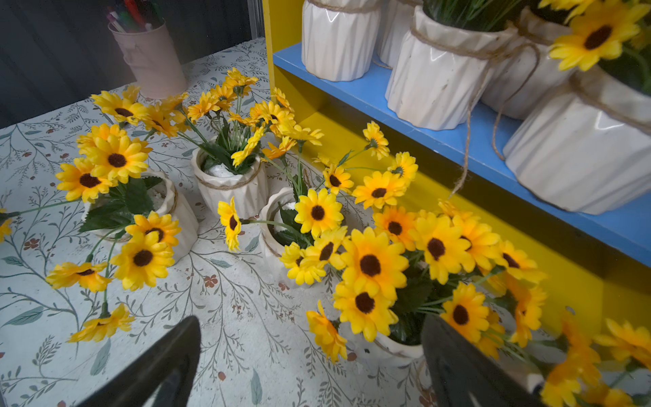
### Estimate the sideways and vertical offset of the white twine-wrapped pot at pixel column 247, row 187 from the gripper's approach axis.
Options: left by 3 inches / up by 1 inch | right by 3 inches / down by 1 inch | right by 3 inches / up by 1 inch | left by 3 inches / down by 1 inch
left by 3 inches / down by 1 inch

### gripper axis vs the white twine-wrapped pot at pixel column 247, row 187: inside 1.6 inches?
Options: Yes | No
No

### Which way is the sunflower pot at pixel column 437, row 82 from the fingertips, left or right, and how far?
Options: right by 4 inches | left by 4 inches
right by 4 inches

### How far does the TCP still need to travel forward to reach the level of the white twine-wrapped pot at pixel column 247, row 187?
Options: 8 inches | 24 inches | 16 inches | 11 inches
8 inches

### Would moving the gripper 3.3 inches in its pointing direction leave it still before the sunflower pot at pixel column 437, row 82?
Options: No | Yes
Yes

